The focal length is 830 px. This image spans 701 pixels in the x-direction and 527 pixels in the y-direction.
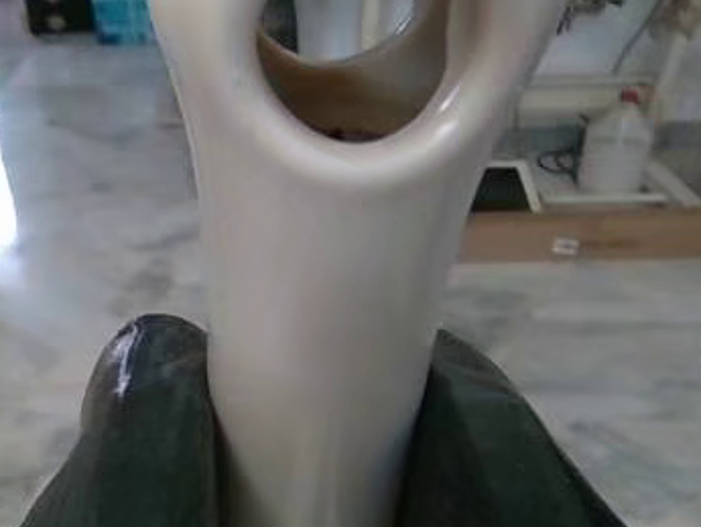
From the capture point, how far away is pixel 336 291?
0.066 meters

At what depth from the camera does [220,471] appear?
82 millimetres

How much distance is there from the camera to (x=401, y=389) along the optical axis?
75 millimetres

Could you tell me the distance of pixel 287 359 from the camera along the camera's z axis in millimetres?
70

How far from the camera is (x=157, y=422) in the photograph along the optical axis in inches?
2.78

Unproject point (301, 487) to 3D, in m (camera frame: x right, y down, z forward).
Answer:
(-0.005, 0.021, 0.078)

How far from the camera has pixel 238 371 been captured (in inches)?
2.88

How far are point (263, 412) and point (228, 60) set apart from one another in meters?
0.032

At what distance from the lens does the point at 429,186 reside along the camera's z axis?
0.211ft

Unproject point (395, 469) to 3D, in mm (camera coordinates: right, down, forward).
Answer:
(4, 20, 82)

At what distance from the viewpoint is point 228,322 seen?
72 millimetres

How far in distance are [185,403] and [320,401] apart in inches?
0.49

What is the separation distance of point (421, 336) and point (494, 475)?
13 mm

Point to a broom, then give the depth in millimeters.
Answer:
(324, 230), 63 millimeters
